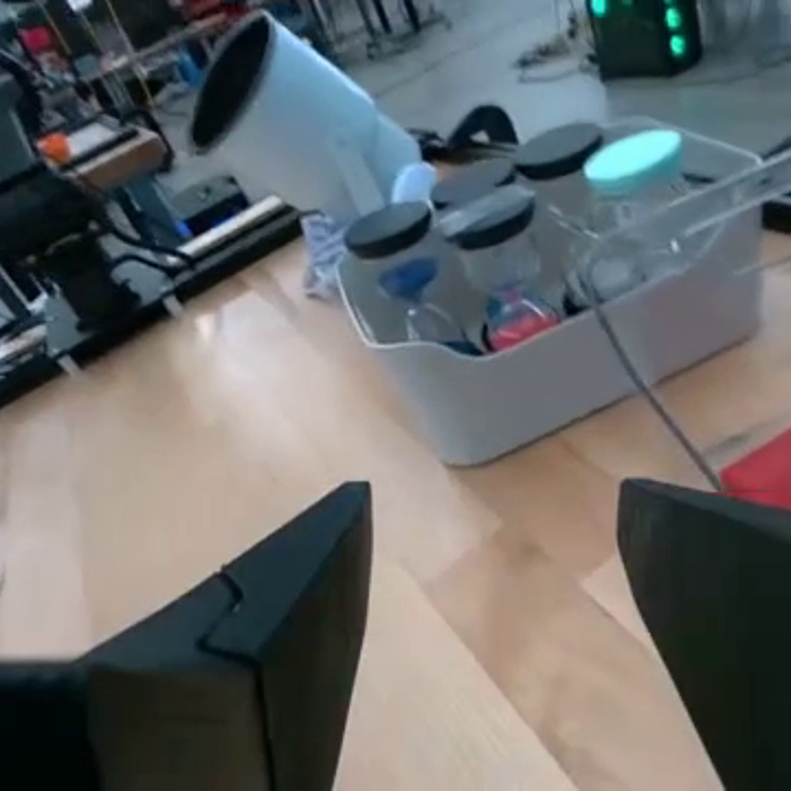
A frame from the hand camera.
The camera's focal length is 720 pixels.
Prompt: Where does the dark cap near column 550, row 157 sit, left or right, with respect to the gripper?
Response: right

Prompt: Is the closest approach of the TCP's axis to the white bin near column 491, row 403 within 33 millimeters? Return a boolean.
Response: false

Prompt: How much up or down, in end-effector terms, separates the jaws' aim from the dark cap near column 550, row 157? Give it in millimeters.
Response: 42 millimeters up

Prompt: In the direction the gripper is pointing, how far off is the dark cap near column 550, row 157? Give it in millimeters.
Response: 273 millimeters

Prompt: depth from camera for the white bin near column 491, row 403
Give it in millimeters.
Response: 325 millimeters

